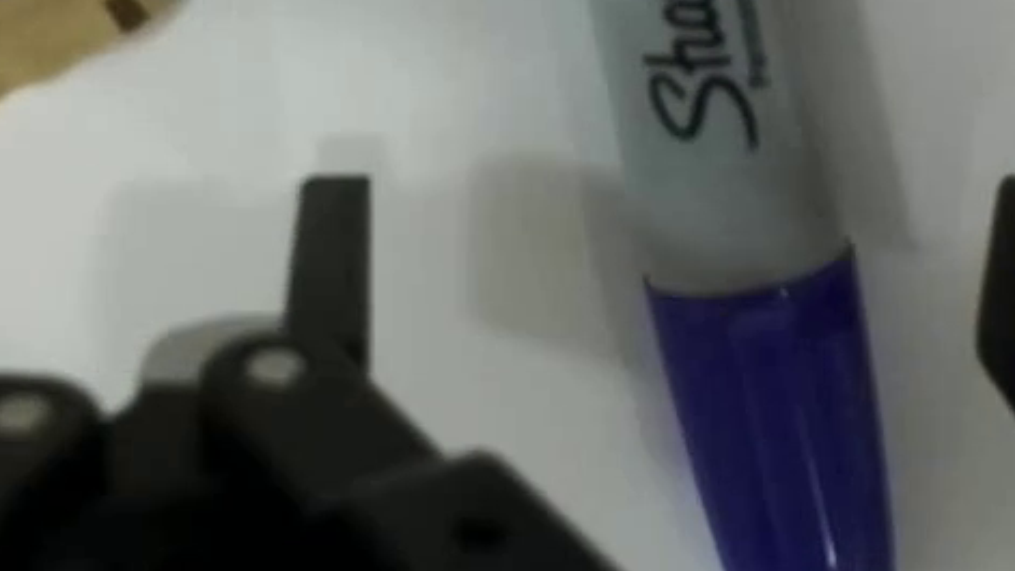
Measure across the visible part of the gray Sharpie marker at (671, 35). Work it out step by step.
True size ≈ 1.9 cm
Opposite edges: (599, 51), (779, 13)
Apparent size = √((779 - 599)² + (51 - 13)²) = 184 px
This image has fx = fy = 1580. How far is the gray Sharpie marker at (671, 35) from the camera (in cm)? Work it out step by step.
Distance from the camera = focal length × true size / apparent size = 1580 × 1.9 / 184 = 16.3 cm
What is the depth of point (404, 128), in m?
0.182
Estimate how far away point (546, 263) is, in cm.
18.5
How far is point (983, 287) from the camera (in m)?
0.166
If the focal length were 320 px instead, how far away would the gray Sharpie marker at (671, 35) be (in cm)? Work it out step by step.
Distance from the camera = focal length × true size / apparent size = 320 × 1.9 / 184 = 3.3 cm
